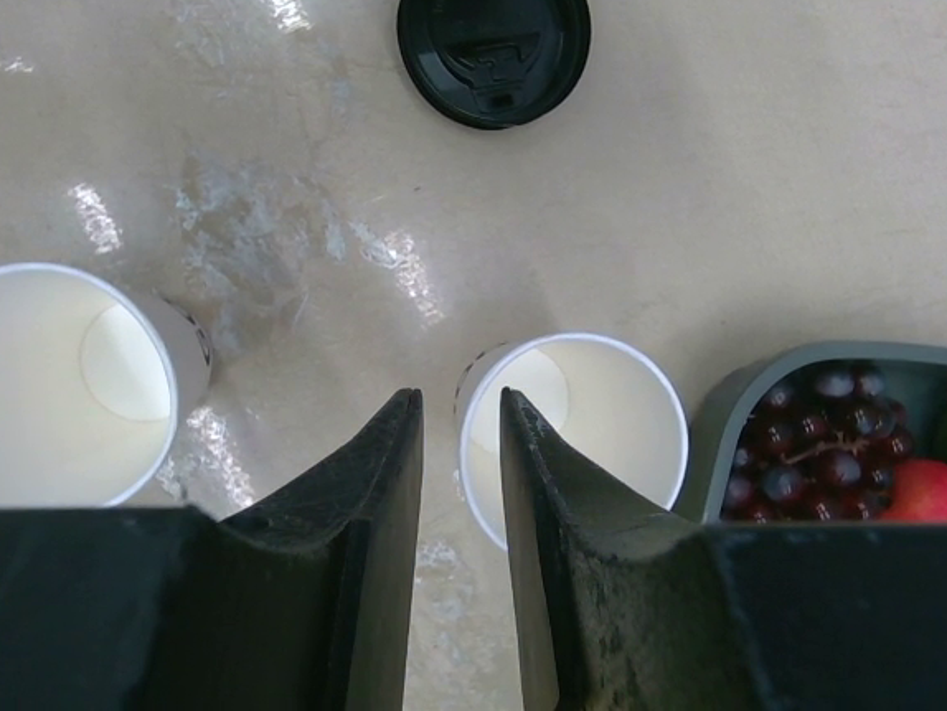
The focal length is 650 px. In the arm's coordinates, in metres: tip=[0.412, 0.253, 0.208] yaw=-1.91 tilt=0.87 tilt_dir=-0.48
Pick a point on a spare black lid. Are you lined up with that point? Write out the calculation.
Spare black lid: pixel (492, 27)
Spot straight below the gripper: (401, 351)
Offset right in the picture ≈ 0.042 m
Offset up in the picture ≈ 0.162 m
Picture right, in the arm's axes = (cos(yaw), sin(yaw)) = (cos(-1.91), sin(-1.91)) = (-0.333, -0.943)
Picture up, in the arm's axes = (-sin(yaw), cos(yaw)) = (0.943, -0.333)
Move = offset right · picture right + offset up · picture up = 0.042 · (-0.333, -0.943) + 0.162 · (0.943, -0.333) = (0.139, -0.094) m
Goal = tip + move = (0.412, 0.253) + (0.139, -0.094) = (0.551, 0.159) m
Length of the move = √(0.139² + (-0.094)²) = 0.168 m
Lined up (within 0.02 m)? 0.168 ≥ 0.02, so no
